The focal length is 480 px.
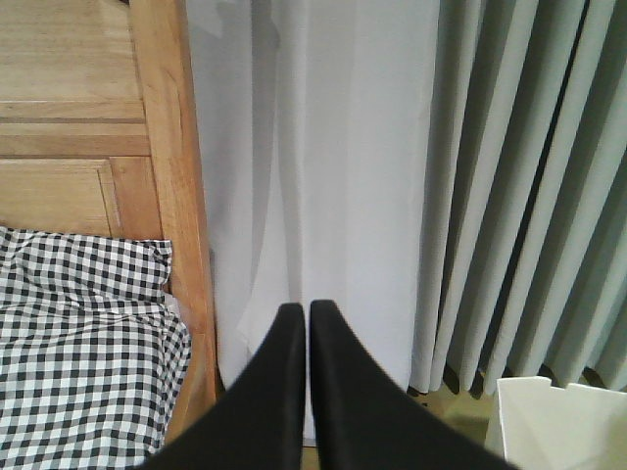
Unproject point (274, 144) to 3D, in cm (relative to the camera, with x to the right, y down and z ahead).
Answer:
(-4.9, -12.5, 86.4)

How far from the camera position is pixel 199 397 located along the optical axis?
0.88 metres

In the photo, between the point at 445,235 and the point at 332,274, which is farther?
the point at 445,235

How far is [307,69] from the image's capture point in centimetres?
75.8

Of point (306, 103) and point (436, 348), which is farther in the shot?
point (436, 348)

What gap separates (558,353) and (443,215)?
0.59m

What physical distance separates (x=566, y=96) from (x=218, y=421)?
3.270ft

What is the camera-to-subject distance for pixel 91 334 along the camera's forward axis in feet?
2.20

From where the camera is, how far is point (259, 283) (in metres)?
0.96

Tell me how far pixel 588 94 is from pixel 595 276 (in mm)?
433

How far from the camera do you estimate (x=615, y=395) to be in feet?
2.38

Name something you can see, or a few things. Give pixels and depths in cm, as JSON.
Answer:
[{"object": "pale curtain panel", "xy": [323, 147], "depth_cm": 83.1}, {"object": "bin", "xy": [558, 426], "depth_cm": 76.1}, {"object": "check bedding", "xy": [79, 343], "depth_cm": 65.3}]

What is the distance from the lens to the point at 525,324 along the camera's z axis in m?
1.22

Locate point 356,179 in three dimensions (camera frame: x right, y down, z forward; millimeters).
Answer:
(98, -63, 878)

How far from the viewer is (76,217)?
2.628ft

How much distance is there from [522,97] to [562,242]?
0.35m

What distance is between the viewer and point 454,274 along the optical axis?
3.548 feet
